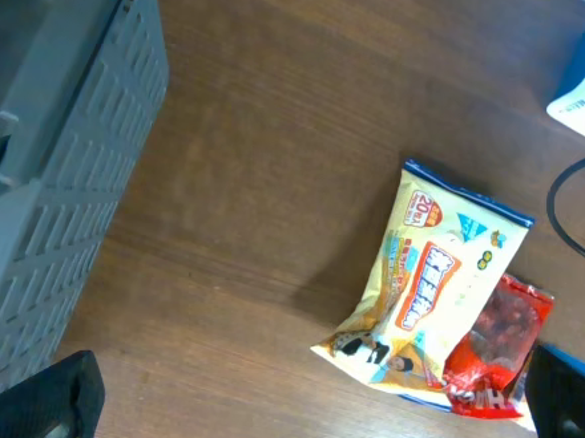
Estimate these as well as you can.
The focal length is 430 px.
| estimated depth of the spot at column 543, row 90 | 18 in. |
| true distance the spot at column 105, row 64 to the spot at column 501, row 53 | 16 in. |
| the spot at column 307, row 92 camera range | 17 in. |
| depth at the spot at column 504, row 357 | 17 in. |
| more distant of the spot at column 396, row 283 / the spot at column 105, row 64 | The spot at column 396, row 283. |
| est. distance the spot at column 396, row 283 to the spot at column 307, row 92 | 8 in. |
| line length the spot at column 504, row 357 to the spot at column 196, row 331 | 12 in. |
